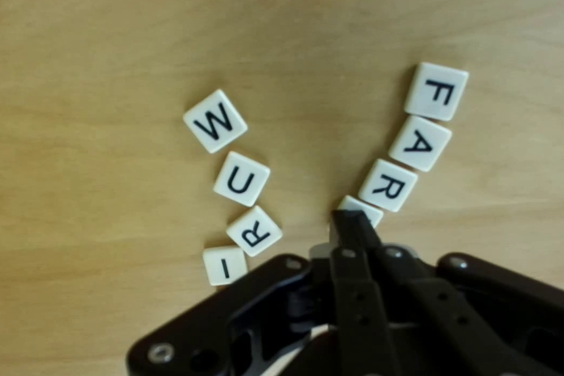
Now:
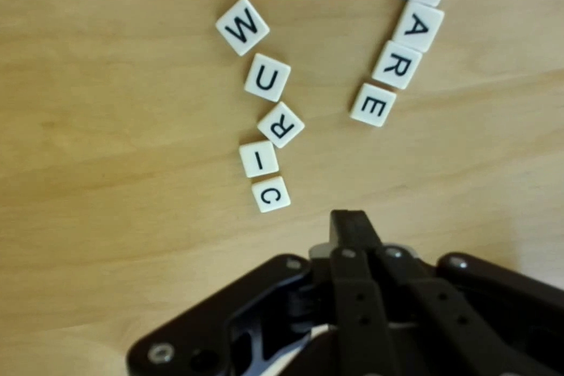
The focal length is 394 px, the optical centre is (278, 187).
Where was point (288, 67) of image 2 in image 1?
[267, 171]
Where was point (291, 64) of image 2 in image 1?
[271, 168]
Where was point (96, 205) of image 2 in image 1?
[28, 300]
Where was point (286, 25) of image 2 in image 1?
[267, 126]
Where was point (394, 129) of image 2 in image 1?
hidden
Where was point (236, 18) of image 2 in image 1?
[208, 112]
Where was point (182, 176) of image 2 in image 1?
[133, 276]
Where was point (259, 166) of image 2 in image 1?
[225, 275]
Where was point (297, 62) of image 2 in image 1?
[278, 166]
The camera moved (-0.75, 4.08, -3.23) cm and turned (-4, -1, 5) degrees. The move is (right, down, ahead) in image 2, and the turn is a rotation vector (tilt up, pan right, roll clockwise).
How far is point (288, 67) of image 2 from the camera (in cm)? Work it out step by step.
Match in image 1: (267, 171)
Lens distortion: small
Corrected for the turn = (267, 171) rotated by (4, 1, -5) degrees = (271, 144)
Shift in y = 144 - 67 = 77 px
Pixels from centre = 144 - 187 = -43 px
Depth = (focal length * move down - pixels from centre * move ahead) / shift = (394 * 4.08 - (-43) * (-3.23)) / 77 = (1607.52 - 138.89) / 77 = 1468.63 / 77 = 19.1 cm
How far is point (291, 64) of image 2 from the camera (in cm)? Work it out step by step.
Match in image 1: (271, 168)
Lens distortion: small
Corrected for the turn = (271, 168) rotated by (4, 1, -5) degrees = (275, 141)
Shift in y = 141 - 64 = 77 px
Pixels from centre = 141 - 187 = -46 px
Depth = (focal length * move down - pixels from centre * move ahead) / shift = (394 * 4.08 - (-46) * (-3.23)) / 77 = (1607.52 - 148.58) / 77 = 1458.94 / 77 = 18.9 cm
